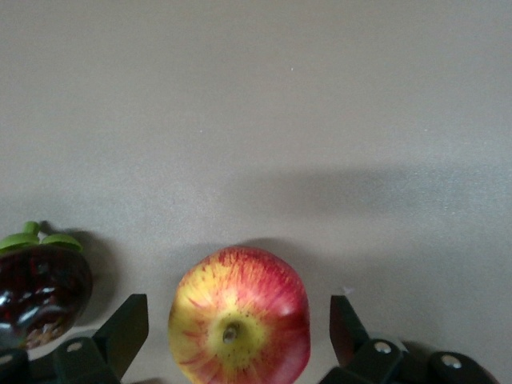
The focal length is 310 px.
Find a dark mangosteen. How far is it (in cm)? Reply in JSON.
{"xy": [36, 285], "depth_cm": 15.9}
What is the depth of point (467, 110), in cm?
19.8
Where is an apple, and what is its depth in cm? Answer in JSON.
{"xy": [238, 316], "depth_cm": 13.9}
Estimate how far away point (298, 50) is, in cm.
20.3
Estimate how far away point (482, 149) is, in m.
0.196
